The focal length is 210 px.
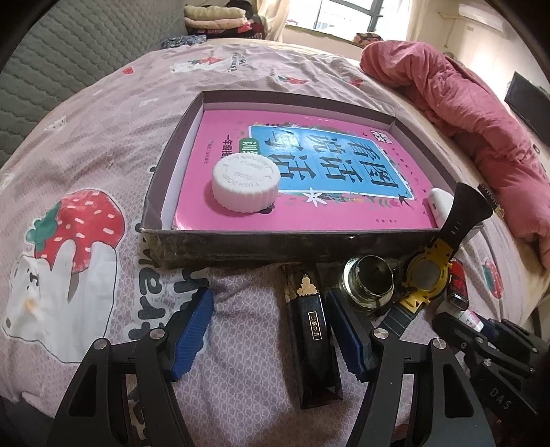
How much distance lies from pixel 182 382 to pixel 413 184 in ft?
0.925

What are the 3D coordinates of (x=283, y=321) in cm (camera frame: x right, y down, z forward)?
(0.7, 4.8, 11.4)

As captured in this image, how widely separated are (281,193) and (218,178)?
0.166 ft

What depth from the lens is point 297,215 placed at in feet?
0.498

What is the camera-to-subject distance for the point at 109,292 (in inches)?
3.84

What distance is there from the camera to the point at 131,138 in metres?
0.185

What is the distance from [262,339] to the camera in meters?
0.106

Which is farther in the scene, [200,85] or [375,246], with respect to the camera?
[200,85]

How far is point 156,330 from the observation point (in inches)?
2.84

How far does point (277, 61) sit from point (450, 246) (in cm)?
65.2

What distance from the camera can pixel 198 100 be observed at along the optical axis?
8.21 inches

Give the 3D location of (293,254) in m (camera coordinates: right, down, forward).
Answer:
(0.013, 0.011, 0.123)

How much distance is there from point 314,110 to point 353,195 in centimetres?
16.6

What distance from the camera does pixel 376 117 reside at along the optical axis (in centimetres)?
26.8

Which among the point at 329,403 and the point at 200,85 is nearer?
the point at 329,403

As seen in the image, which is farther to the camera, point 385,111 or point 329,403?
point 385,111

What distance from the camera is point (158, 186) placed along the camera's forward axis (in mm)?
120

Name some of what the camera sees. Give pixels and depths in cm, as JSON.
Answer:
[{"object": "white cap", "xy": [246, 184], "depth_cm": 13.8}, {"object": "pink book", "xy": [344, 193], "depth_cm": 17.2}, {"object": "small jar", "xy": [370, 280], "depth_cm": 10.9}, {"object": "black bar", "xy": [315, 339], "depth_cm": 9.8}]
